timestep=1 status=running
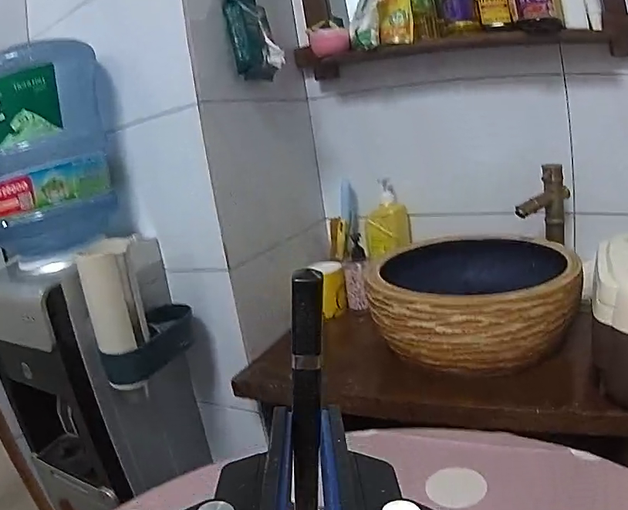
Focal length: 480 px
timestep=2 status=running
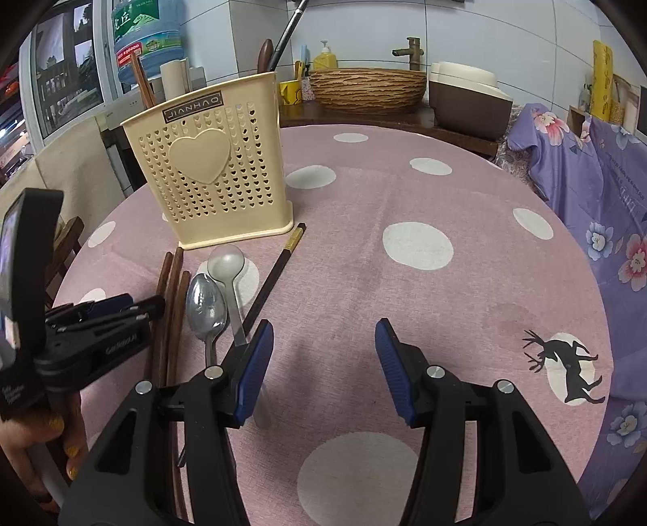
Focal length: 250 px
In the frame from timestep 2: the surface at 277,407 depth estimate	131 millimeters.
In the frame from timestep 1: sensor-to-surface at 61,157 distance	717 millimeters.
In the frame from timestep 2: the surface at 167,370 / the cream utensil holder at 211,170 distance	166 millimeters.
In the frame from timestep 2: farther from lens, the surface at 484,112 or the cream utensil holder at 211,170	The surface at 484,112.
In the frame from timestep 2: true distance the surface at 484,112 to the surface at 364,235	510 millimeters.
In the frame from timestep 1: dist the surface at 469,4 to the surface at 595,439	800 millimeters.
